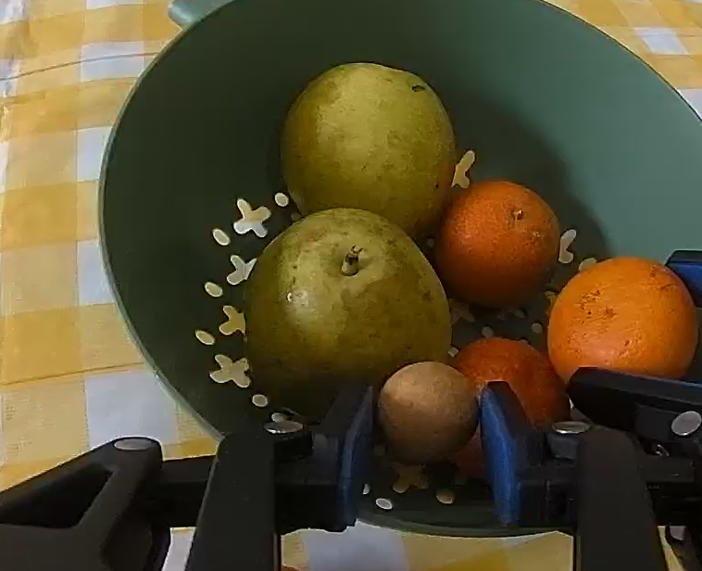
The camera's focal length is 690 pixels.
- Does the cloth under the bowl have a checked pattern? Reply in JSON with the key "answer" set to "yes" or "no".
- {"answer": "yes"}
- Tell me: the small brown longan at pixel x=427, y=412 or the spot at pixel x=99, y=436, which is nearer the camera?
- In this photo, of the small brown longan at pixel x=427, y=412 and the spot at pixel x=99, y=436, the one closer to the camera is the small brown longan at pixel x=427, y=412.
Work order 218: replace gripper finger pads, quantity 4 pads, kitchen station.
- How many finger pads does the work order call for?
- 4 pads
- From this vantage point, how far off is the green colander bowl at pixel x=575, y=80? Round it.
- The range from the camera to the green colander bowl at pixel x=575, y=80 is 25 cm.
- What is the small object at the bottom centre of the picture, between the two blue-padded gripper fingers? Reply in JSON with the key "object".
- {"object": "small round brown fruit"}
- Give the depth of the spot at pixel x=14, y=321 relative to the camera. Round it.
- Measured from the camera, the spot at pixel x=14, y=321 is 23 cm away.
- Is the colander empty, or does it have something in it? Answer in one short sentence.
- The colander has fruit in it.
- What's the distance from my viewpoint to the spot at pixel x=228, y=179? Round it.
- The distance between the camera and the spot at pixel x=228, y=179 comes out to 23 cm.
